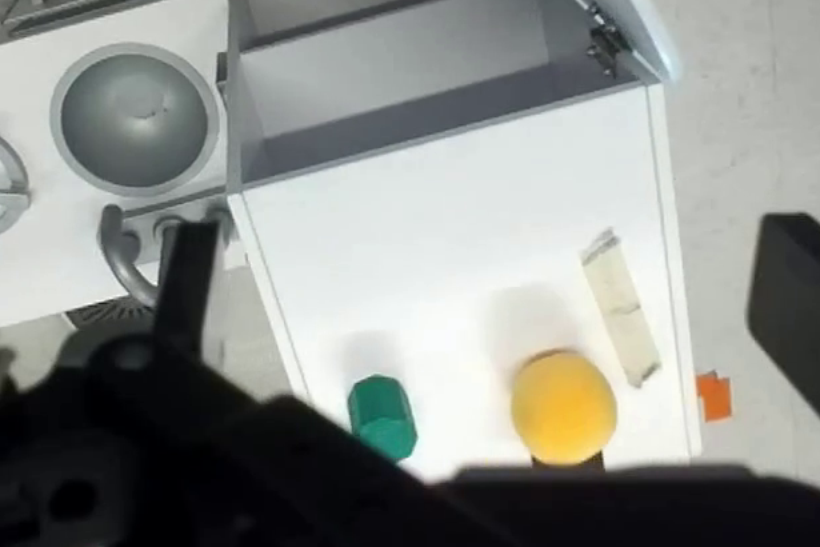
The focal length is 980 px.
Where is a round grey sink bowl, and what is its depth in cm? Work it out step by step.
Location: (131, 106)
Opposite edges: (135, 44), (135, 195)
Apparent span = 195 − 44 = 151 px
True span ≈ 15.5 cm
Distance = focal length × true span / apparent span = 980 × 15.5 / 151 = 100.6 cm
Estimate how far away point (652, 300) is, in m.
0.621
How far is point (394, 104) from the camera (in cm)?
77.5
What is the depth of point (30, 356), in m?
1.500
